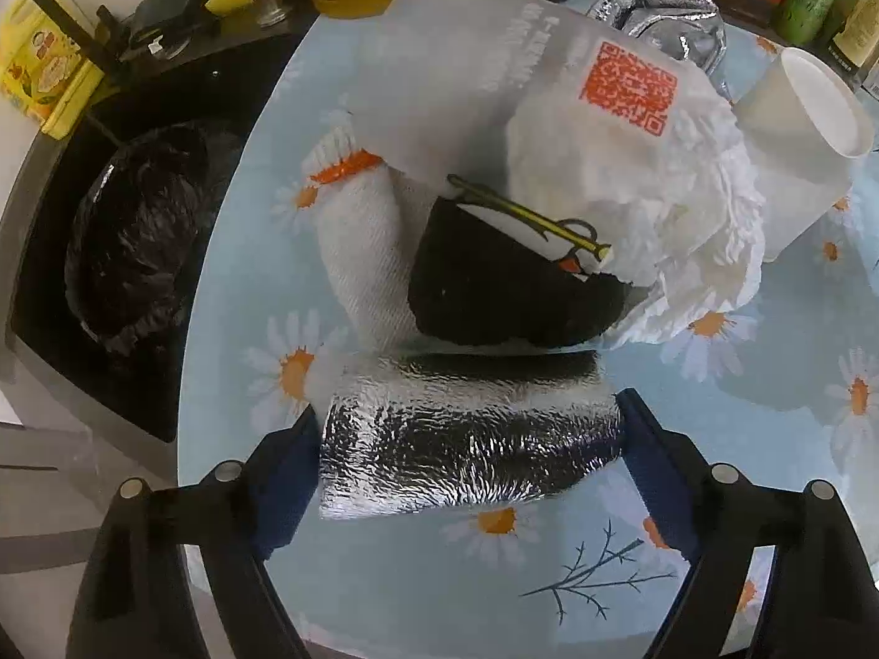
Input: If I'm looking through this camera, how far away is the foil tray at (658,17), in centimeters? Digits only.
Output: 11.7
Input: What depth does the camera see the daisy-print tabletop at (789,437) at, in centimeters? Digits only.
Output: 13.8
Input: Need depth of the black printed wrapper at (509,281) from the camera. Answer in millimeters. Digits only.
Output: 113
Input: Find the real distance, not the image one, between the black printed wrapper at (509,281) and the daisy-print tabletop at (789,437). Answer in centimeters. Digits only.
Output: 16.9
